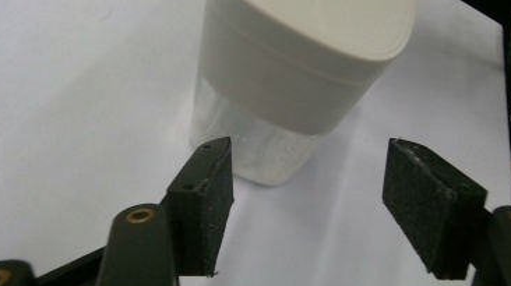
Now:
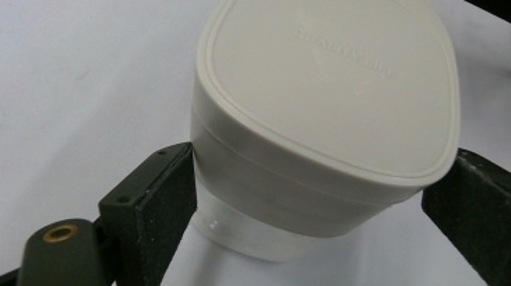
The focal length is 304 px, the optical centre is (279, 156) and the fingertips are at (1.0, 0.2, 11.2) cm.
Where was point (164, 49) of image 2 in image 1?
[179, 4]
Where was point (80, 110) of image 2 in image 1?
[101, 44]
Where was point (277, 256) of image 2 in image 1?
[272, 176]
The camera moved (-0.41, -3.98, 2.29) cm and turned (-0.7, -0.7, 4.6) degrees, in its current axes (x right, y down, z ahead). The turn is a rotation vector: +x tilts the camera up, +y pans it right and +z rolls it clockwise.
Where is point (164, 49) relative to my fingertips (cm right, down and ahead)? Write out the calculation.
In image 1: (179, 4)
Lens distortion: small
Without the rotation = (179, 4) rotated by (0.7, 0.7, -4.6) degrees = (170, 8)
Shift in y = 8 − 49 = -41 px
Pixels from centre = 8 − 156 = -148 px
Depth = (focal length × move down − pixels from centre × move ahead) ÷ shift = (304 × (-3.98) − (-148) × 2.29) ÷ (-41) = (-1209.92 − (-338.92)) ÷ (-41) = -871 ÷ (-41) = 21.2 cm
Right of the camera = (x − centre x) × depth ÷ focal length = (164 − 279) × 21.2 ÷ 304 = -8.0 cm
Down from the camera = (y − centre y) × depth ÷ focal length = (49 − 156) × 21.2 ÷ 304 = -7.5 cm
From the fingertips = (right, down, depth) − fingertips = (-8.0, -7.5, 21.2) − (1.0, 0.2, 11.2) = (-9.0, -7.7, 10.0) cm
Would closing now pinch that exact spot? no
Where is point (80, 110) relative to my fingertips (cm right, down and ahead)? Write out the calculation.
In image 1: (101, 44)
Lens distortion: small
Without the rotation = (101, 44) rotated by (0.7, 0.7, -4.6) degrees = (97, 55)
Shift in y = 55 − 110 = -55 px
Pixels from centre = 55 − 156 = -101 px
Depth = (focal length × move down − pixels from centre × move ahead) ÷ shift = (304 × (-3.98) − (-101) × 2.29) ÷ (-55) = (-1209.92 − (-231.29)) ÷ (-55) = -978.63 ÷ (-55) = 17.8 cm
Right of the camera = (x − centre x) × depth ÷ focal length = (80 − 279) × 17.8 ÷ 304 = -11.7 cm
Down from the camera = (y − centre y) × depth ÷ focal length = (110 − 156) × 17.8 ÷ 304 = -2.7 cm
From the fingertips = (right, down, depth) − fingertips = (-11.7, -2.7, 17.8) − (1.0, 0.2, 11.2) = (-12.7, -2.9, 6.6) cm
Would closing now pinch that exact spot? no
